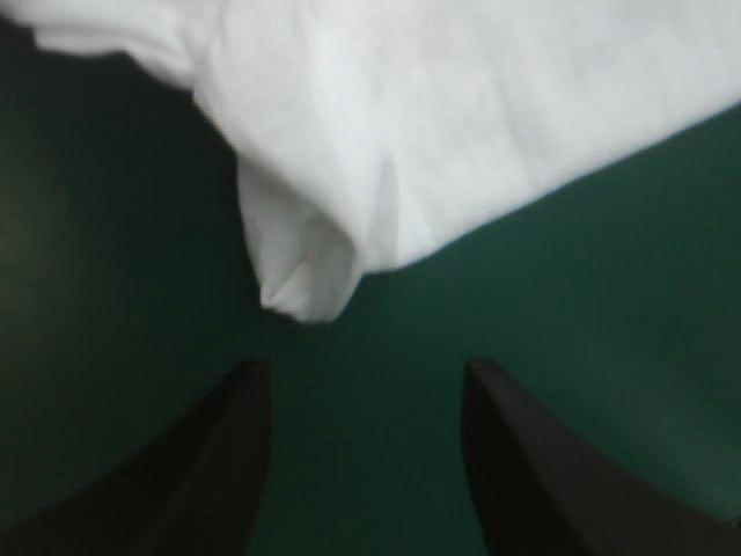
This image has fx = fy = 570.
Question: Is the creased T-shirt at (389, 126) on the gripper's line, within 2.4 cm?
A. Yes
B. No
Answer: B

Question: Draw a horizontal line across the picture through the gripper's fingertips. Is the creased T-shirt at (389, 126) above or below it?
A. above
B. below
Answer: A

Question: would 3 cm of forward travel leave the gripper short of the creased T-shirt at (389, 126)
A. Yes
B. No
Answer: A

